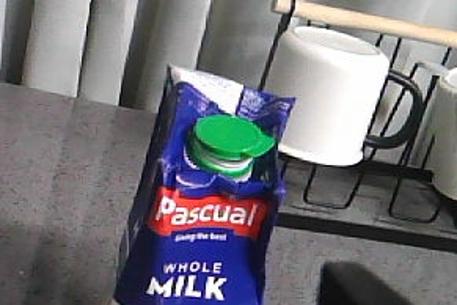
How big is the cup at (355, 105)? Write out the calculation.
Physical size: about 12.8 cm
Edge pixels: (263, 80), (418, 122)
Size in the image = sqrt((418 - 263)^2 + (122 - 80)^2) = 161 px
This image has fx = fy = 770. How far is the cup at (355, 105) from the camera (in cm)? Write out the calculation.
Depth = focal length * physical size / size in the image = 770 * 12.8 / 161 = 61.2 cm
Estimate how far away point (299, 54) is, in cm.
59.4
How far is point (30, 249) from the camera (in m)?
0.550
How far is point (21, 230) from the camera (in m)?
0.568
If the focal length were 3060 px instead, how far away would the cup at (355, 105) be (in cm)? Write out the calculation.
Depth = focal length * physical size / size in the image = 3060 * 12.8 / 161 = 243.3 cm
